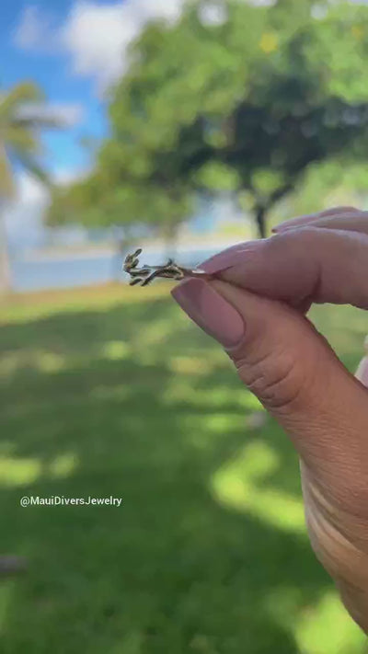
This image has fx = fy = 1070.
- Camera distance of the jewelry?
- Depth: 20.4 cm.
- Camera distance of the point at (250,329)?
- Depth: 20.3 cm.
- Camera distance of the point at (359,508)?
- Depth: 20.7 cm.
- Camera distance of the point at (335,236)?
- Depth: 20.7 cm.
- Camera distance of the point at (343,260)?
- Depth: 20.7 cm.
